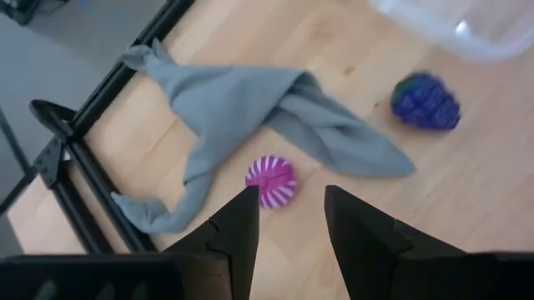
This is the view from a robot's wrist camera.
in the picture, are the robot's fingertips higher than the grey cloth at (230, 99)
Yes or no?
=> no
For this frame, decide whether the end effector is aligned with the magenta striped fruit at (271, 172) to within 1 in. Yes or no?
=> no
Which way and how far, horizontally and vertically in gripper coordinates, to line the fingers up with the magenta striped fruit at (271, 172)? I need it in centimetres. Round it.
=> left: 1 cm, down: 5 cm
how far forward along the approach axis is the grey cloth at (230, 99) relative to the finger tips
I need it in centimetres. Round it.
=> 20 cm
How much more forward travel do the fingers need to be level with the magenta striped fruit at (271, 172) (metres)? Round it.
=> 0.15 m
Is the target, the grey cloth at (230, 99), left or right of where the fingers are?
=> left
